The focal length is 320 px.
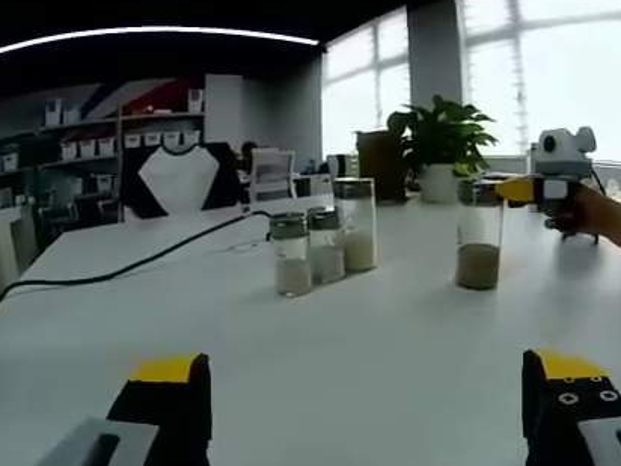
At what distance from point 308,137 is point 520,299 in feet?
15.78

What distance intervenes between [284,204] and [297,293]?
827 millimetres

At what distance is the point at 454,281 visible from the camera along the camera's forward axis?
357mm

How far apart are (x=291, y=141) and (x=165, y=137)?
217.5 centimetres

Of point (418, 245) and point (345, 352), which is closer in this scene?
point (345, 352)

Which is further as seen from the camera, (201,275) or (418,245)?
(418,245)

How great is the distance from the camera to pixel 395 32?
3.02 meters

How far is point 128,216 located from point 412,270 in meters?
0.98

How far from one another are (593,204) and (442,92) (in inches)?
110.46

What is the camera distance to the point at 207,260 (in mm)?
519

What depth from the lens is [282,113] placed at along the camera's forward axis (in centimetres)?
537.3

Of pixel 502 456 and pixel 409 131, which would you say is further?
pixel 409 131

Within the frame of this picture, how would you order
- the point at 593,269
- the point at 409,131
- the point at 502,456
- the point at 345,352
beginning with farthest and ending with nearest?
the point at 409,131, the point at 593,269, the point at 345,352, the point at 502,456

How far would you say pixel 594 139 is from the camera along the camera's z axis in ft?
0.92

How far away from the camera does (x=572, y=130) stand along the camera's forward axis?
5.444 ft

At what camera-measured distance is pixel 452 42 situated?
236.1 cm

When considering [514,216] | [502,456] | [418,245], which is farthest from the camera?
[514,216]

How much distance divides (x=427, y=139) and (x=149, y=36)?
4.83 m

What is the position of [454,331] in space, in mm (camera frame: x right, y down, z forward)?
(125, 90, 251)

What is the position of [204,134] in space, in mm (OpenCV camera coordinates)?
(-1846, -1603, 4962)

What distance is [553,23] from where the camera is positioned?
149.9 centimetres

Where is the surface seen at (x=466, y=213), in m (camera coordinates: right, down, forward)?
(0.171, -0.021, 0.317)

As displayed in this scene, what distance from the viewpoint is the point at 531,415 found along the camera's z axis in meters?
0.07
